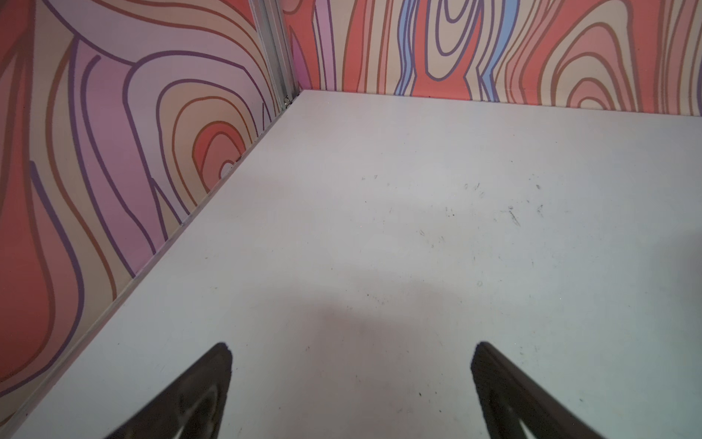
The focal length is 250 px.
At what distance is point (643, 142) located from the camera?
281 millimetres

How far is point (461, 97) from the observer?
404 millimetres

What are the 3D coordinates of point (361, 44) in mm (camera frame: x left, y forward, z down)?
(-17, 396, -262)

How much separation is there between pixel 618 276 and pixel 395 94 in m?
0.366

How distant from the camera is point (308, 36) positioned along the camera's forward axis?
411 mm

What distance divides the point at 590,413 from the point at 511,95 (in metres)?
0.385

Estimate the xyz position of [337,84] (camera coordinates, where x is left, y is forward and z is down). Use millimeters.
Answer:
(24, 449, -228)

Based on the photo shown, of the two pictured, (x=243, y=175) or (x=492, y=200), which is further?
(x=243, y=175)

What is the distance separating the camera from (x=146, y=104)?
26.2cm

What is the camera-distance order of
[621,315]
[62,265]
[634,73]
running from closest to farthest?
[621,315], [62,265], [634,73]

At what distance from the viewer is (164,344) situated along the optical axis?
186mm

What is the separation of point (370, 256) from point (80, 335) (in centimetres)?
28.9

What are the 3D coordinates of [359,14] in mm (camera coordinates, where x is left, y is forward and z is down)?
(-13, 370, -287)

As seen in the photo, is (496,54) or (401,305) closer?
(401,305)

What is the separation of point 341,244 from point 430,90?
31.9cm

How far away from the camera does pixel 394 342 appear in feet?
0.569

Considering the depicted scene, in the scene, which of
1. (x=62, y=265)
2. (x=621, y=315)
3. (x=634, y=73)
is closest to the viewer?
(x=621, y=315)

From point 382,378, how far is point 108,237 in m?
0.287

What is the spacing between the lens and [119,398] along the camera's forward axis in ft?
0.546

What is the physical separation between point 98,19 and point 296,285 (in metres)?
0.275

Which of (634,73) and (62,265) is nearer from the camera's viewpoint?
(62,265)

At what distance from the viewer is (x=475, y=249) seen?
0.700 feet

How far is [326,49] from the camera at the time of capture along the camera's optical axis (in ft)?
1.367
